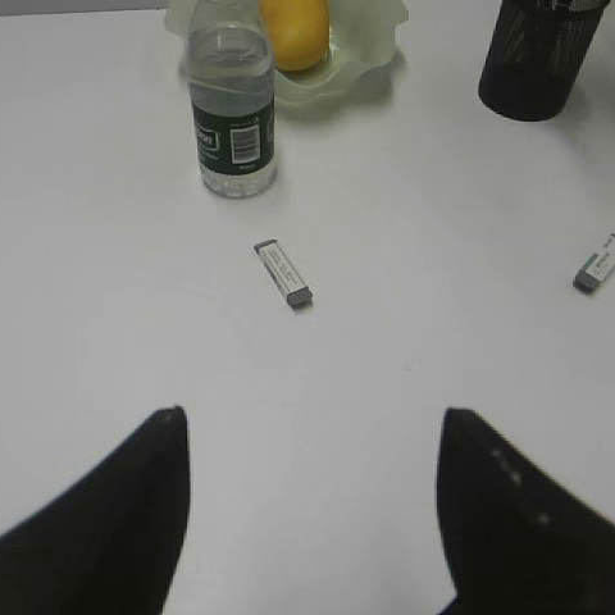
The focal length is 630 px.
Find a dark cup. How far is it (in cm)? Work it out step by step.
Position in the image: (542, 37)
Endpoints: (492, 40), (580, 65)
Apparent size = sqrt((580 - 492)**2 + (65 - 40)**2) = 91 px
True size ~ 7.2 cm
Depth = focal length * true size / apparent size = 630 * 7.2 / 91 = 49.8 cm
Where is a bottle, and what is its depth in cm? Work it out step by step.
Position in the image: (228, 45)
Endpoints: (191, 99), (273, 97)
Apparent size = sqrt((273 - 191)**2 + (99 - 97)**2) = 82 px
True size ~ 5.6 cm
Depth = focal length * true size / apparent size = 630 * 5.6 / 82 = 43.0 cm
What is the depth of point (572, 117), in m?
0.554
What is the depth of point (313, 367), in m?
0.393
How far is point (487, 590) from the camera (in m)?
0.093
